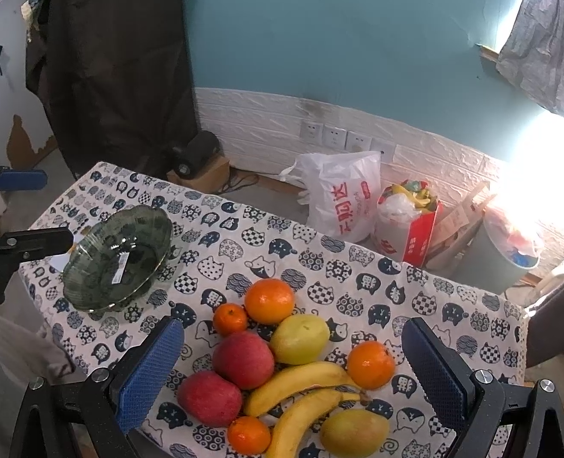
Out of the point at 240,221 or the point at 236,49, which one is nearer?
the point at 240,221

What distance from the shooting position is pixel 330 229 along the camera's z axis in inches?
33.56

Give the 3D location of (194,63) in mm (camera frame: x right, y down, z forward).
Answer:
(-368, -699, 908)

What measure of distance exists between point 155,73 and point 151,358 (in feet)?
3.40

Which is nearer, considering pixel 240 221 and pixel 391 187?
pixel 240 221

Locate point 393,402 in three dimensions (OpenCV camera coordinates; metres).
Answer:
(0.150, 0.232, 0.276)

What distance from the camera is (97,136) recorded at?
71.7 cm

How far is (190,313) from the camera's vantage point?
0.36m

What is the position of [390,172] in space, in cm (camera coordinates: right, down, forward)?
(37.4, -20.1, 84.8)

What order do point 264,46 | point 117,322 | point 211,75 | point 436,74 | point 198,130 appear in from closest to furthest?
point 117,322, point 436,74, point 264,46, point 211,75, point 198,130

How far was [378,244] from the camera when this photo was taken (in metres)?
0.81

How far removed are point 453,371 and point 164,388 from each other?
346 millimetres

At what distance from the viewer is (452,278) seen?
81.4cm

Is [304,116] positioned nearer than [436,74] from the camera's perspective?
No

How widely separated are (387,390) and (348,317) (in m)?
0.13

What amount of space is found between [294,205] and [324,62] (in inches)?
22.63

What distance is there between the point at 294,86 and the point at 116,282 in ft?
2.59

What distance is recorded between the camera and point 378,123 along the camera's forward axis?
761 mm

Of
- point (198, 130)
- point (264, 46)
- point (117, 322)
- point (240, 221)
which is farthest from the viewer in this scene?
point (198, 130)

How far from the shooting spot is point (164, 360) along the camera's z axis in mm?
89

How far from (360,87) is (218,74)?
560 mm

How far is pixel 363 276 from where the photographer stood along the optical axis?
0.40 meters

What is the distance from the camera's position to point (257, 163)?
1.12 m
